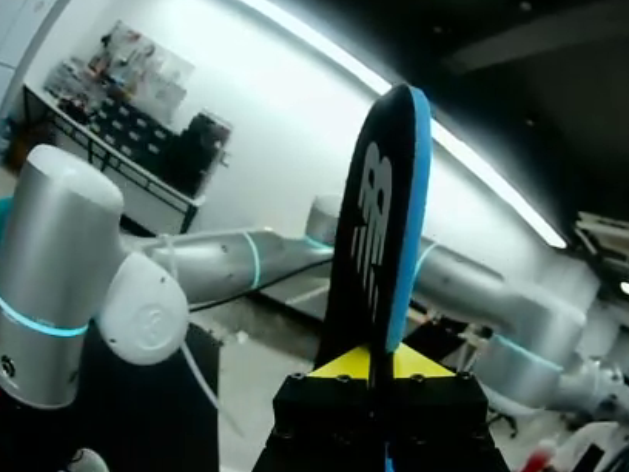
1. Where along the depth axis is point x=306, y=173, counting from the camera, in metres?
roughly 3.11 meters
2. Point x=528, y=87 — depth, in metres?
roughly 2.41 meters
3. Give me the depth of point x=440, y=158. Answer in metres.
roughly 3.39 meters
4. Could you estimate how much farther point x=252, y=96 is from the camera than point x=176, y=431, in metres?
roughly 2.37 meters
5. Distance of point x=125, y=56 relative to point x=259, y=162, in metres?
roughly 1.90 meters
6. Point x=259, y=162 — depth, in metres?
roughly 3.01 meters
